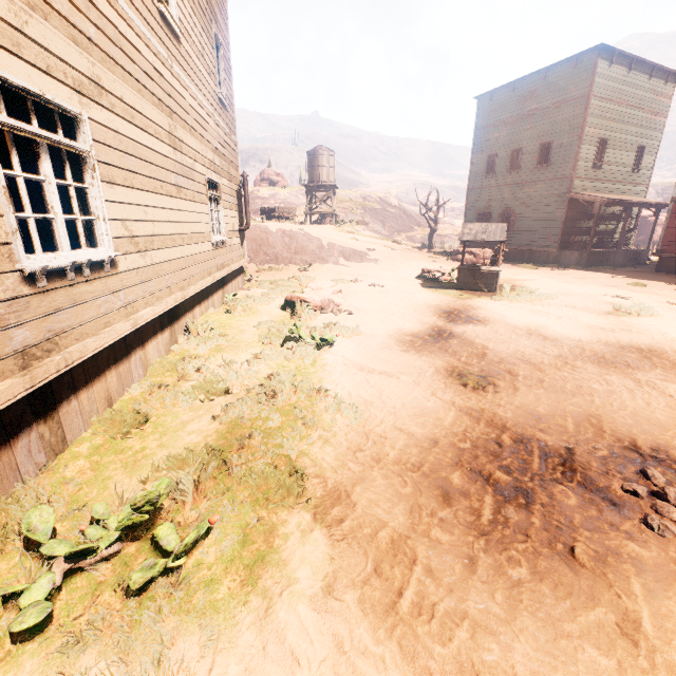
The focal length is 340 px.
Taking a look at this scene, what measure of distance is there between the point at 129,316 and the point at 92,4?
3614 millimetres

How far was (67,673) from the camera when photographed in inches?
69.0

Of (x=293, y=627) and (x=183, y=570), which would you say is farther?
(x=183, y=570)

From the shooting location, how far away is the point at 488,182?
961 inches

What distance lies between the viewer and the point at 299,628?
1.96 m

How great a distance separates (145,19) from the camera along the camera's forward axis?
5180 mm

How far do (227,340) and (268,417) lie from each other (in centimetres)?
321

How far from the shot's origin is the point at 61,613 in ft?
6.61

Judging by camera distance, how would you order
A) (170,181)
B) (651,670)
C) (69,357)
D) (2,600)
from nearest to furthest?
(651,670) → (2,600) → (69,357) → (170,181)

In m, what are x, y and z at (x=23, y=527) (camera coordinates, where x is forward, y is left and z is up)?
(2.19, 2.03, -1.23)

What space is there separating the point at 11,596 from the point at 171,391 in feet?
8.34

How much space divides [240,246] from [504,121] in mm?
21281

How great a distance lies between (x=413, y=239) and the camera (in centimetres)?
4409

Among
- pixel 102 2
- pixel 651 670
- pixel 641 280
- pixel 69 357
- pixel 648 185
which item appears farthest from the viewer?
pixel 648 185

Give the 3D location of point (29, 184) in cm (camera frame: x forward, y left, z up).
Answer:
(1140, 1042, 518)

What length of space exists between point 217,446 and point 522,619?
2.80m

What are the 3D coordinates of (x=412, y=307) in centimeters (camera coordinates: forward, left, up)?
(979, -216, 87)

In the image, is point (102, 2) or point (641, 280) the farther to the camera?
point (641, 280)

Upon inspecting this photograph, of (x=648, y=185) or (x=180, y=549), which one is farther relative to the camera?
(x=648, y=185)

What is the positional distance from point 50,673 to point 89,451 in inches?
82.6

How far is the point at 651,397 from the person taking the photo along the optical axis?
4.65m

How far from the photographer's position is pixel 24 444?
2.98m

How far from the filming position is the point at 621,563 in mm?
2354
